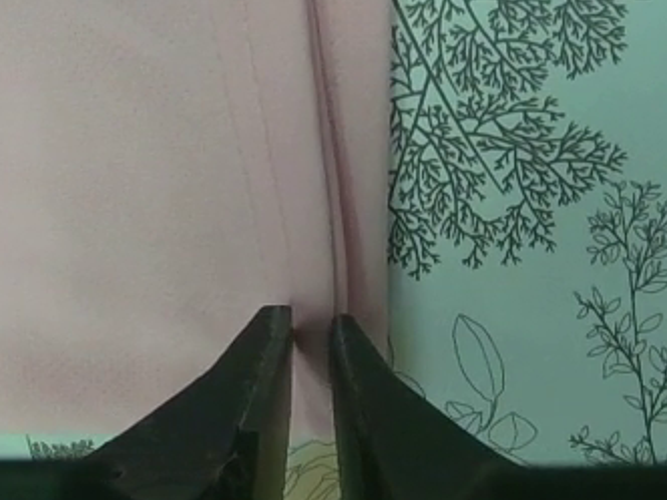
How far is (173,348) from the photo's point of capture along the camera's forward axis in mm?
167

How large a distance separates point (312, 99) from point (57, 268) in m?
0.07

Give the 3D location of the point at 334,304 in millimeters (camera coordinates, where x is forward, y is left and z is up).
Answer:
(159, 0, -11)

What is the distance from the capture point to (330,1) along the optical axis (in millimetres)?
138

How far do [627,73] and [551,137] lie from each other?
0.67 inches

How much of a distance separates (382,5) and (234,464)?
90 mm

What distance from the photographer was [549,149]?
0.15m

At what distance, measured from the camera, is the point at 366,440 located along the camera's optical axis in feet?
0.28

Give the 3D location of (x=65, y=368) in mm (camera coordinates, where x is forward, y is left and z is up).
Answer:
(171, 58, -26)

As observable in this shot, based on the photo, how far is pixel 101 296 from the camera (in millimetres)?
163

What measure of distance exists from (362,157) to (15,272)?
0.08m

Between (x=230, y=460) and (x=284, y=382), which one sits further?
(x=284, y=382)

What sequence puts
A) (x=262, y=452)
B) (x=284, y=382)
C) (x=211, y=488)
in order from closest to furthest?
(x=211, y=488), (x=262, y=452), (x=284, y=382)

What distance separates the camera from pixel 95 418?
0.575 feet

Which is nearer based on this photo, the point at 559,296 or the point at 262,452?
the point at 262,452

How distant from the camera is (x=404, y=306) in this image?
0.16 m

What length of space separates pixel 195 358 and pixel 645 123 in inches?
3.95

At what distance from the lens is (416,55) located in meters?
0.14

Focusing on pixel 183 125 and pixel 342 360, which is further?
pixel 183 125

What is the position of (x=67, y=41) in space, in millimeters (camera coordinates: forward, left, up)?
(144, 50, 39)

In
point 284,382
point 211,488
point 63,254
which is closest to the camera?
point 211,488

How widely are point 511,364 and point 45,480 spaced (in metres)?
0.14

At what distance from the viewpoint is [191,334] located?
0.543ft
